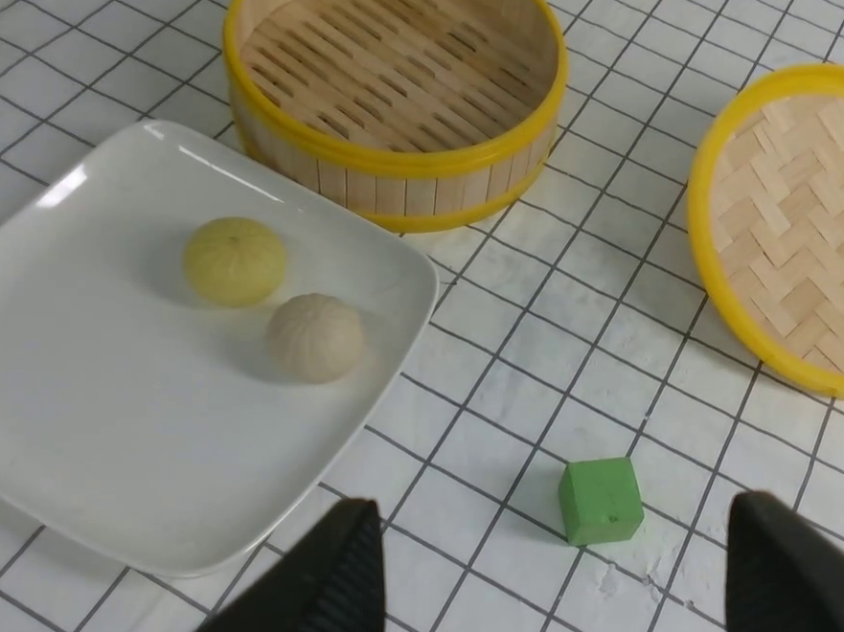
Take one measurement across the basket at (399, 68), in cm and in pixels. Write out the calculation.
Actual span ≈ 20.6 cm
Edge pixels: (231, 102), (559, 102)
Span in pixels = 559 - 231 = 328 px
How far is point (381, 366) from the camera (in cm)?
49.9
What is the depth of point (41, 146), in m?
0.565
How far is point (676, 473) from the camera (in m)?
0.498
